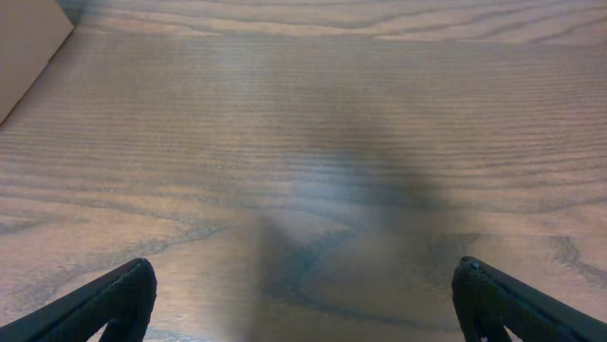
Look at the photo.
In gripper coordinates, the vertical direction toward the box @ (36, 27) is up.
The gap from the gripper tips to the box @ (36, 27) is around 312mm.
